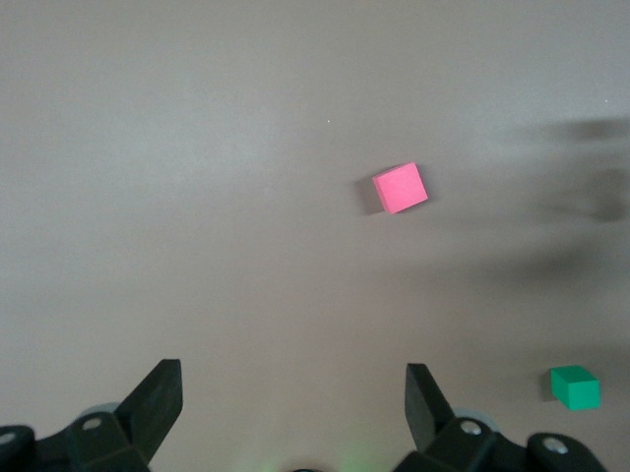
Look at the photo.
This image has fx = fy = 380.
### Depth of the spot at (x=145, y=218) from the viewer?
Its depth is about 0.645 m.

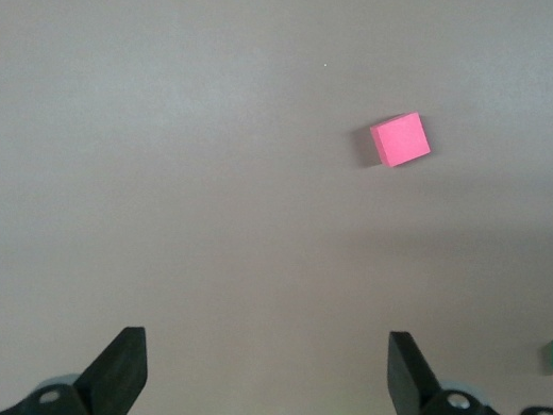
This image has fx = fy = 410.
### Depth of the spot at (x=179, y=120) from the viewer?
Its depth is about 0.637 m.

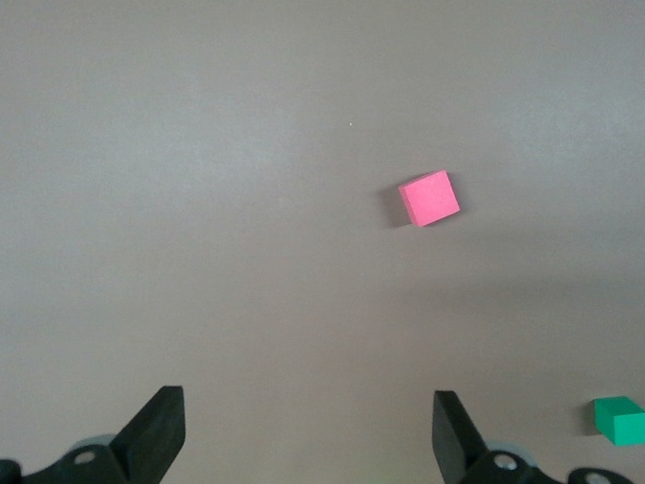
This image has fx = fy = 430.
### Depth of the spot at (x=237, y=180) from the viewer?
Its depth is about 0.638 m.

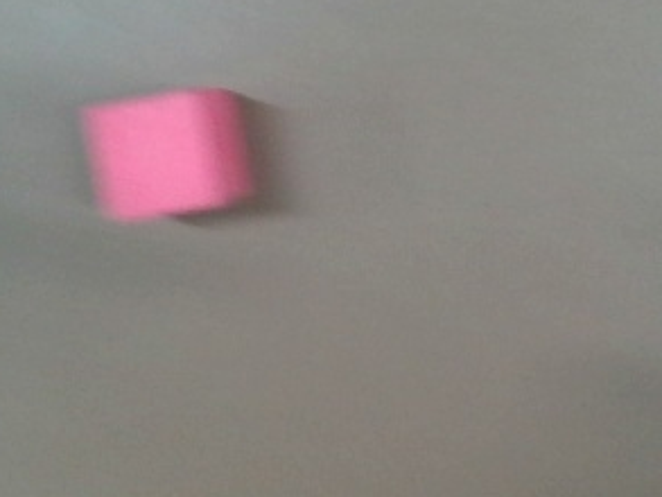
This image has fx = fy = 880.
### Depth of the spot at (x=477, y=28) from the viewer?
Its depth is about 0.469 m.

